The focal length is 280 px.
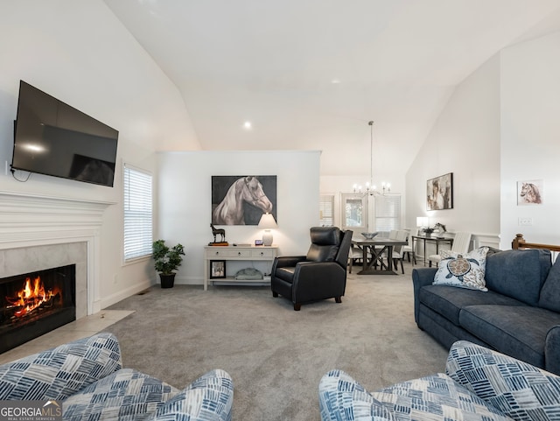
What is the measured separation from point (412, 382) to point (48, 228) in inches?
129

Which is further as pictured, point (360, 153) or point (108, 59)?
point (360, 153)

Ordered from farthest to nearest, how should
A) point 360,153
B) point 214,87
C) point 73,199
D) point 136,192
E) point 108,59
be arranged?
point 360,153 → point 214,87 → point 136,192 → point 108,59 → point 73,199

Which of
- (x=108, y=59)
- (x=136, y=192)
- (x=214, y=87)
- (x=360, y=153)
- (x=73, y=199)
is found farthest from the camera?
(x=360, y=153)

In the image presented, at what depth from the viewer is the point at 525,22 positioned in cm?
370

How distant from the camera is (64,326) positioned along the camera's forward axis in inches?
114

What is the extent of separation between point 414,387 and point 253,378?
45.5 inches

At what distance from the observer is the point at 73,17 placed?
294 centimetres

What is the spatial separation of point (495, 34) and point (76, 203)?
5785 mm

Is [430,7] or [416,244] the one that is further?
[416,244]

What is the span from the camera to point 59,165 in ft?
8.61

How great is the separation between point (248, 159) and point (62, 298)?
10.6 feet

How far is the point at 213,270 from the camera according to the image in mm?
4648

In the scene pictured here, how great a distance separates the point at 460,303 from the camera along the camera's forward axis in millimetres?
2240

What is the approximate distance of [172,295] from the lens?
4148 mm

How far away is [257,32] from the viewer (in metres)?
3.90

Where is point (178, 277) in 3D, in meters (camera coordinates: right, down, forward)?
(-1.77, 1.18, 4.93)

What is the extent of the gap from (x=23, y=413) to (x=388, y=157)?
26.7ft

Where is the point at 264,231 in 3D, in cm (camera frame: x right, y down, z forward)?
(-27, 37, 489)

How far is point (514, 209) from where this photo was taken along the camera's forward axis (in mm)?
4230

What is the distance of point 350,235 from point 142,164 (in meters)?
3.39

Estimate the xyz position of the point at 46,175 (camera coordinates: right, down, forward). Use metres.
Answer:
(-2.18, -0.33, 2.62)

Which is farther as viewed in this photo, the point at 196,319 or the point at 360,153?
the point at 360,153
